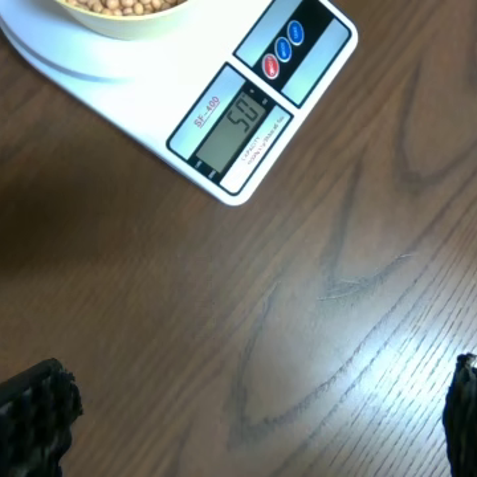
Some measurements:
Gripper pointing at the display @ <243, 117> with under 1.3 centimetres of offset from its axis?
no
How far is it, along the gripper's heading, from the fingertips to the bowl @ <146, 27> in centimeters?
17.8
To line the hand up with the bowl @ <146, 27>, how far left or right, and how far up or down in centimeters? Count left and down as positive.
[+6.2, -7.3]
Determine if the end effector, advanced 10 centimetres along its pointing direction, would still be short of the display @ <243, 117>.
yes
sideways move needed to align with the scale @ <211, 90> in centimeters? Use signs: + is left.
+3.4
Looking through the gripper camera, what's the vertical distance between the gripper's aim line and the scale @ <211, 90> in centimeters? Count down as positive.
-3.7
In the approach direction, what's the distance between the fingertips and the scale @ <211, 90> in centimeters?
21.4
